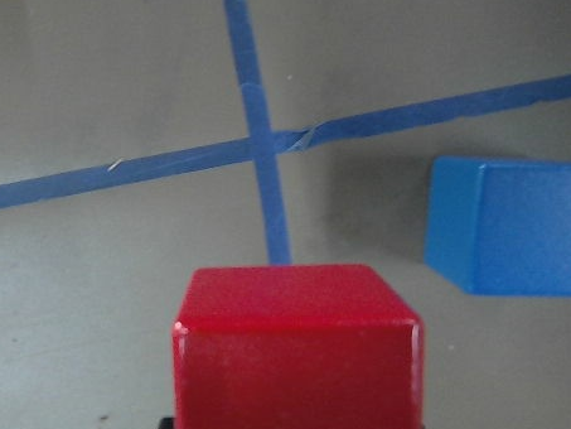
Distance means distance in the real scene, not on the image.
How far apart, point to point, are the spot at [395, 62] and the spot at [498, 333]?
0.133m
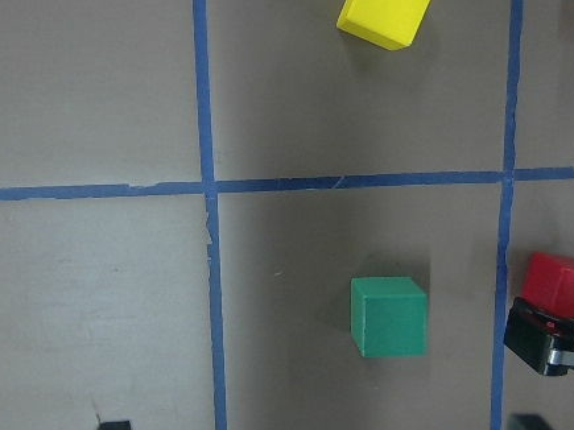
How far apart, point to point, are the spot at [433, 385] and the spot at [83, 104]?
0.370m
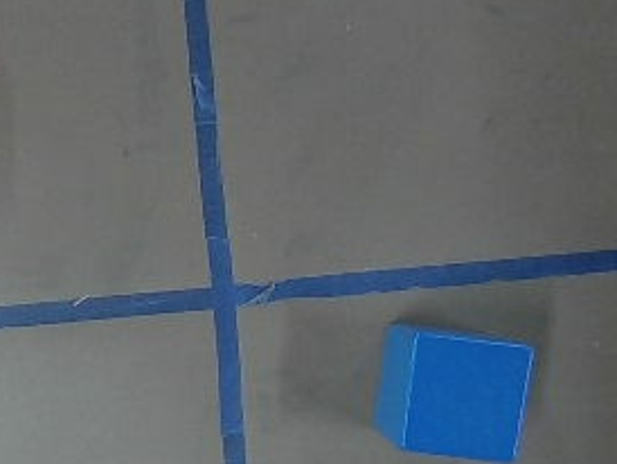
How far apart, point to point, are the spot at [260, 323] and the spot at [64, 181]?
0.107m
